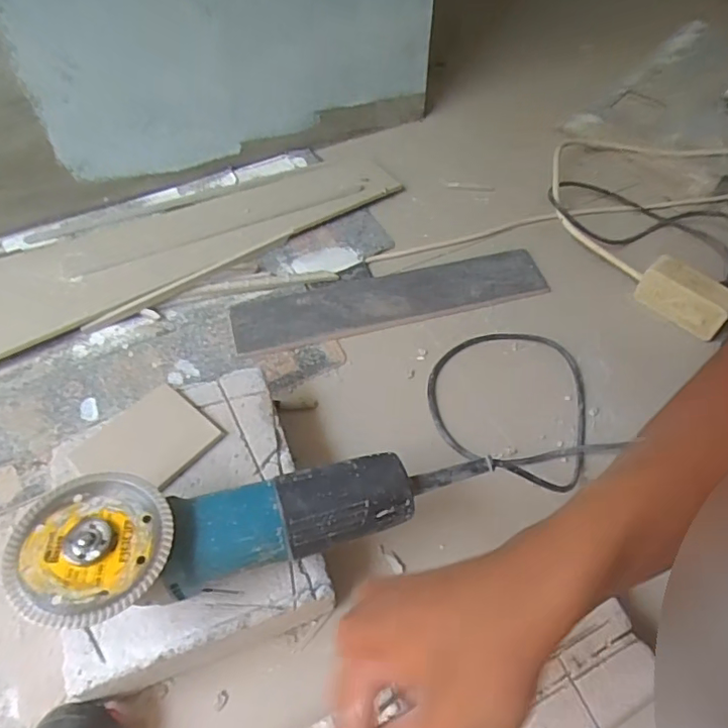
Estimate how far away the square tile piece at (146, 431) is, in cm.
49.2
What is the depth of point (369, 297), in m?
0.699
